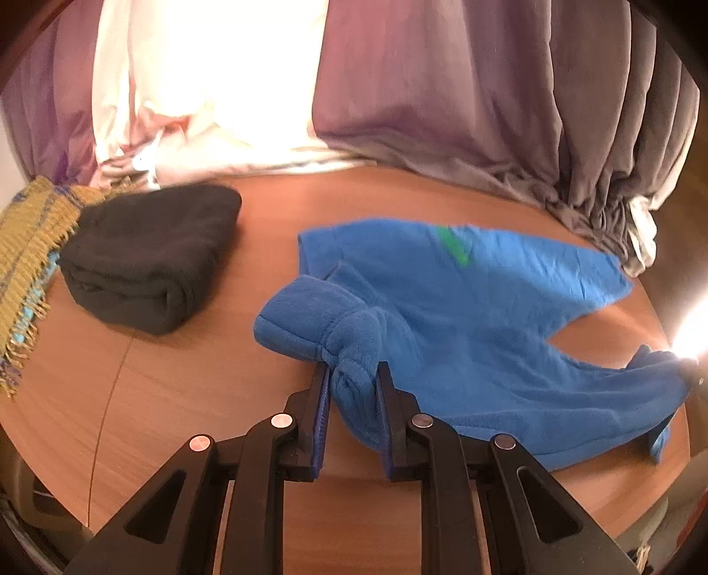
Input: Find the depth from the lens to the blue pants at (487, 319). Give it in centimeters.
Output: It's roughly 24.2 centimeters from the lens.
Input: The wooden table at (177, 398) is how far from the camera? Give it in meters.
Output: 0.187 meters.
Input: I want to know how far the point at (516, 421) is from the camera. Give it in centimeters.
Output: The camera is 17.5 centimeters from the point at (516, 421).
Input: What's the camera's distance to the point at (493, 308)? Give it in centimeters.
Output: It's about 25.4 centimeters away.
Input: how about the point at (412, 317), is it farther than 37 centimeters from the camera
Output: No.
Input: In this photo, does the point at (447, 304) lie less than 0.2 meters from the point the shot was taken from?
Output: No.
